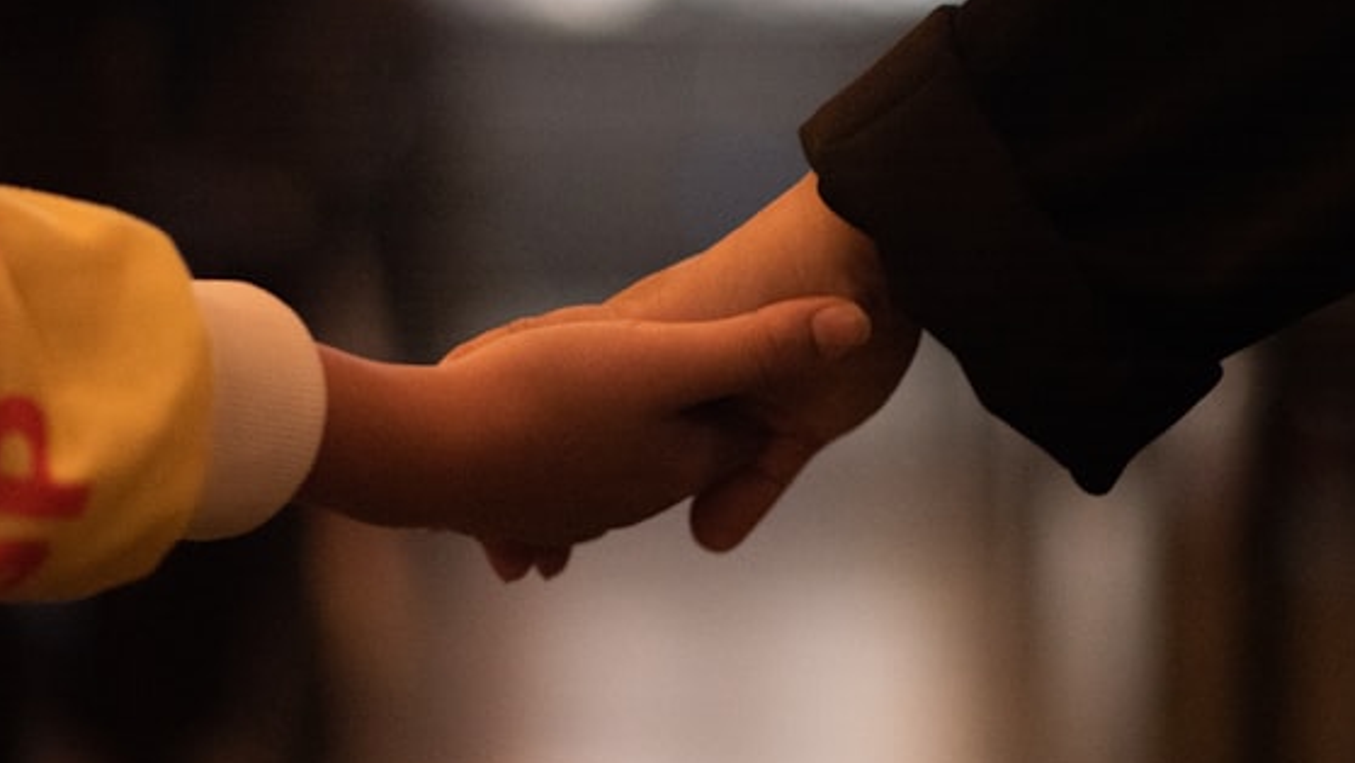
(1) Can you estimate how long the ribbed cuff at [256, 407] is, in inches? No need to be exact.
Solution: 3
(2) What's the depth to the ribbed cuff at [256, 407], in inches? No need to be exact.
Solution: 44
